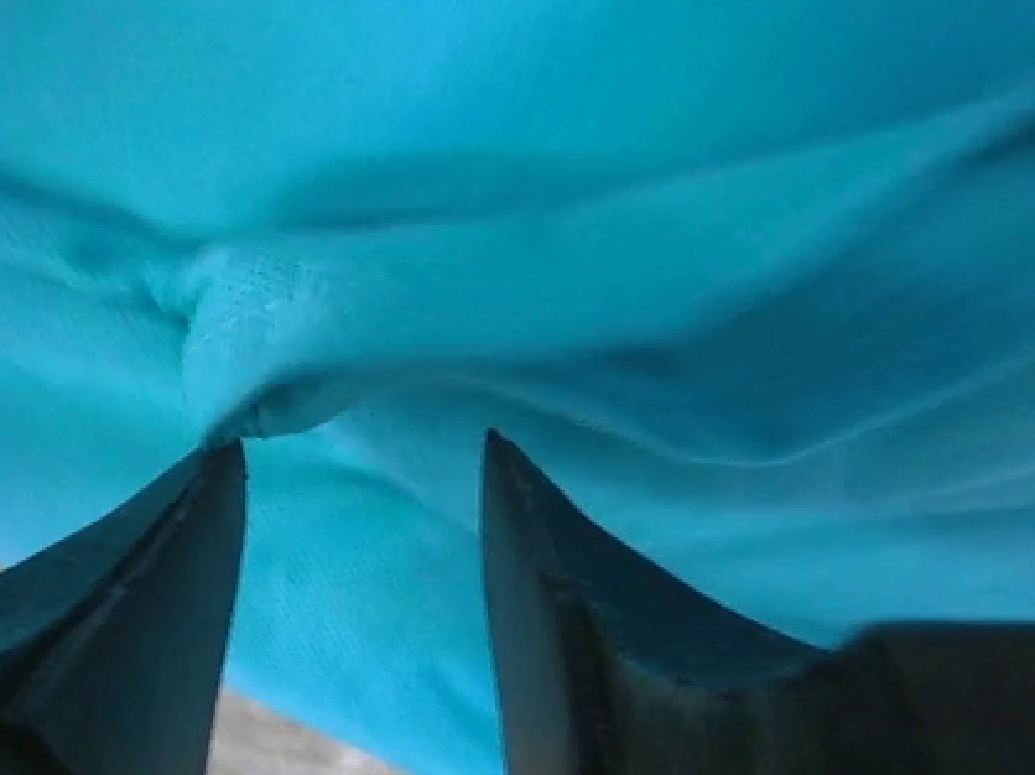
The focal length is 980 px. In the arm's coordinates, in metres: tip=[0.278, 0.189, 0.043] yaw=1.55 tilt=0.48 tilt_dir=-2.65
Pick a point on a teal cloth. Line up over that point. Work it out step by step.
Teal cloth: pixel (679, 120)
Going straight down, the gripper lands at: (394, 392)
Error right in the image ≈ 0.042 m
Error up in the image ≈ 0.046 m
Image right, in the arm's axes = (cos(yaw), sin(yaw)) = (cos(1.55), sin(1.55)) = (0.021, 1.000)
Image up, in the arm's axes = (-sin(yaw), cos(yaw)) = (-1.000, 0.021)
Move = error right · image right + error up · image up = 0.042 · (0.021, 1.000) + 0.046 · (-1.000, 0.021) = (-0.045, 0.043) m
Goal = tip + move = (0.278, 0.189) + (-0.045, 0.043) = (0.233, 0.232) m
Length of the move = √((-0.045)² + 0.043²) = 0.062 m
Lined up before the move (within 0.02 m)? 0.062 ≥ 0.02, so no
